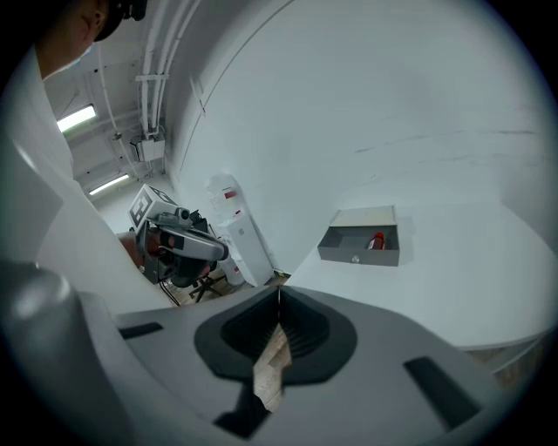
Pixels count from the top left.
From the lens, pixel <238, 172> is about 107.3 centimeters away.
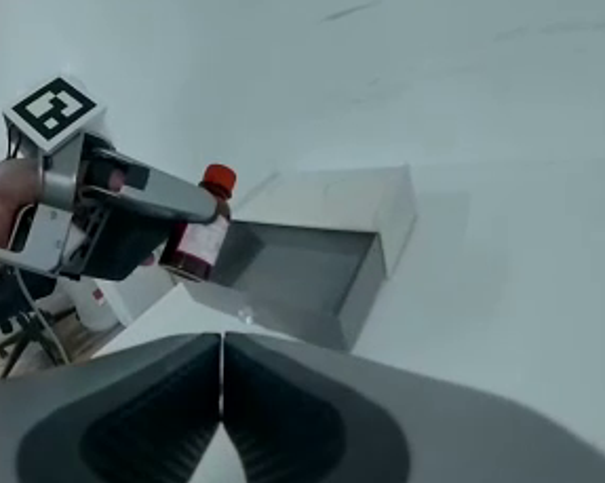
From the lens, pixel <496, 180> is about 44.7 centimeters away.
